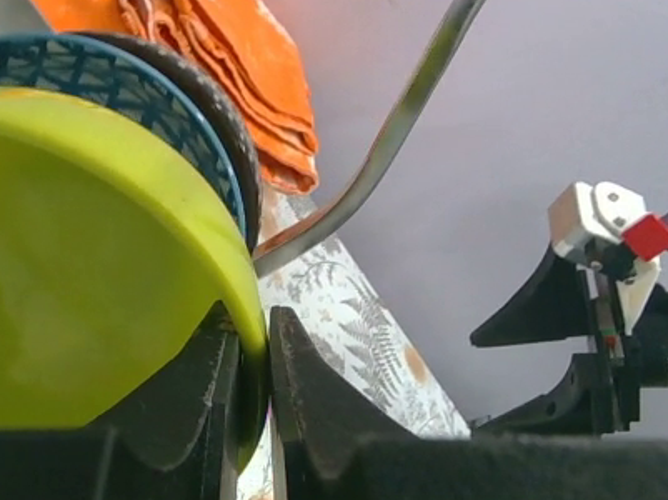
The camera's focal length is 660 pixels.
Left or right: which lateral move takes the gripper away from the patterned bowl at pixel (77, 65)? Right.
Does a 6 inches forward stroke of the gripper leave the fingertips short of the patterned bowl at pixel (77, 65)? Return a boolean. False
